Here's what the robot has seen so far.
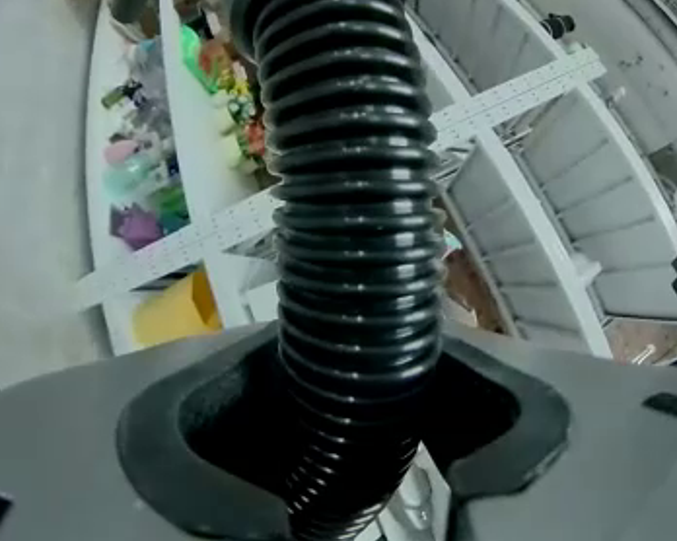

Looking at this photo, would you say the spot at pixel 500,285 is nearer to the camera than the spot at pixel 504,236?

no

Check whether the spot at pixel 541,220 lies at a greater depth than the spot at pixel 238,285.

no

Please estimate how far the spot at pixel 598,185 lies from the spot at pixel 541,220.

roughly 50.8 cm

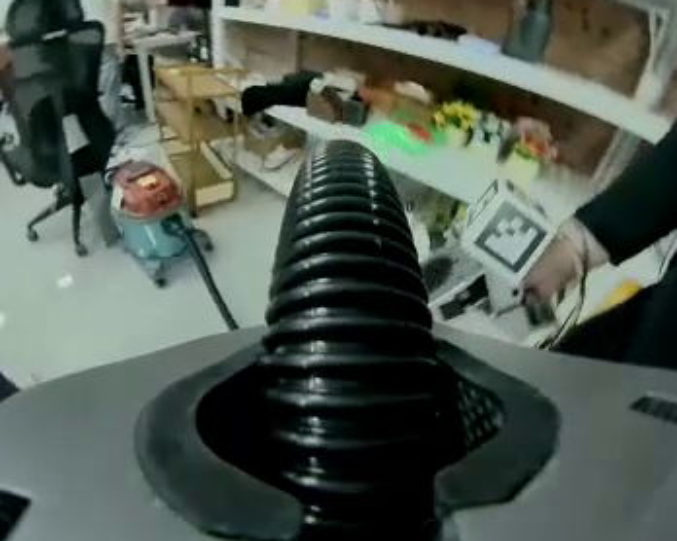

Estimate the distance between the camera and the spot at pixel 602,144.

roughly 99.5 cm

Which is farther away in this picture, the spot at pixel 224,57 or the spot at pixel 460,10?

the spot at pixel 224,57

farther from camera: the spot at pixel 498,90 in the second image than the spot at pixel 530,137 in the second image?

yes

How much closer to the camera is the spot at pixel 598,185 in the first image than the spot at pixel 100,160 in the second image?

29.0 cm

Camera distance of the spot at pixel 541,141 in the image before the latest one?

roughly 104.7 cm

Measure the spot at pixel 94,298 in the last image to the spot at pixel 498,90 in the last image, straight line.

roughly 202.4 cm

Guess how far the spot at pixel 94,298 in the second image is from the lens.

roughly 114.1 cm

